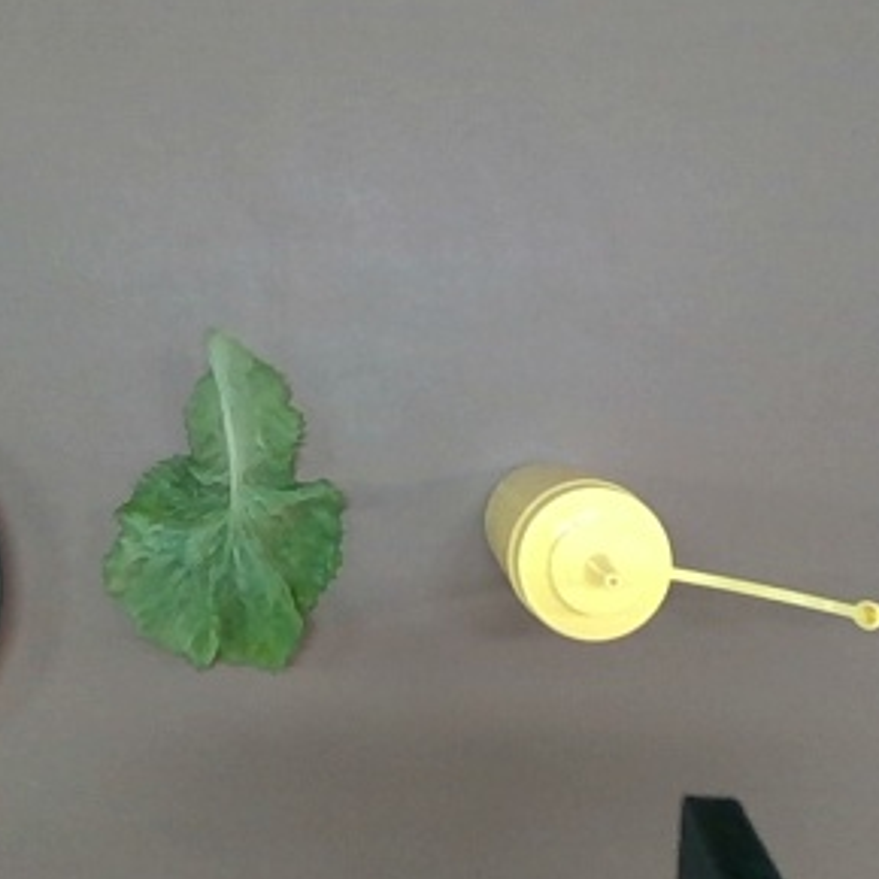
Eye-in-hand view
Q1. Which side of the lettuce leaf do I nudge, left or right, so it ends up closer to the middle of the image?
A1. left

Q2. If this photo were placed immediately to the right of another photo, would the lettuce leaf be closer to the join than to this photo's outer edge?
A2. yes

